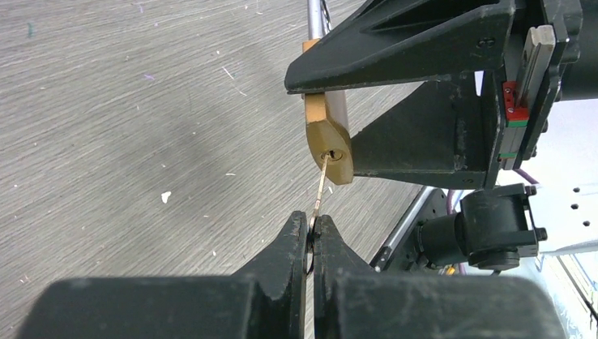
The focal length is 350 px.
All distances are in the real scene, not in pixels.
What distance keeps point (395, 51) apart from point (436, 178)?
8.2 cm

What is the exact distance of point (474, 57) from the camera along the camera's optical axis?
0.370 feet

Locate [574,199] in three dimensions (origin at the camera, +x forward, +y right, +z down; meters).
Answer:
(0.326, 0.269, 0.030)

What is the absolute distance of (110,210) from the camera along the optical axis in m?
0.27

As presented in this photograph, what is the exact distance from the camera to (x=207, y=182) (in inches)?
12.72

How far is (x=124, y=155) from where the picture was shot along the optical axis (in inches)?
11.37

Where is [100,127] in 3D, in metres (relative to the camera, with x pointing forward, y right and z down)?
(0.285, -0.158, -0.033)

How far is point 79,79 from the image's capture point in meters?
0.29

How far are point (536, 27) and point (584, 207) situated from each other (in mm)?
287

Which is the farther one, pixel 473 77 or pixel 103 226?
pixel 103 226

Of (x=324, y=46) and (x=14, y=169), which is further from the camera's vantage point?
(x=14, y=169)

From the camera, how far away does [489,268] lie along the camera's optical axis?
0.37 meters

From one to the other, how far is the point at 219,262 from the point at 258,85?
0.20 metres

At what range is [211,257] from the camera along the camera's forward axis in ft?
0.99

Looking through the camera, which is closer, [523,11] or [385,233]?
[523,11]

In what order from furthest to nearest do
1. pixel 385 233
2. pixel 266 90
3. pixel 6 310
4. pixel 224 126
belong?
pixel 385 233, pixel 266 90, pixel 224 126, pixel 6 310

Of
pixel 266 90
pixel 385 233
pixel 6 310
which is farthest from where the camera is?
pixel 385 233

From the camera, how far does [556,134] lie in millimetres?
585

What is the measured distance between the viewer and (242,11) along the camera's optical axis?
0.42 metres

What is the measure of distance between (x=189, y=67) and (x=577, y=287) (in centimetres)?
91.1

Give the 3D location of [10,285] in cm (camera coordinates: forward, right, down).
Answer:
(22.2, -18.0, 7.2)

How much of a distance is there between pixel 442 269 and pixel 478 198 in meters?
0.17

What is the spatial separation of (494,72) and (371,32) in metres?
0.06
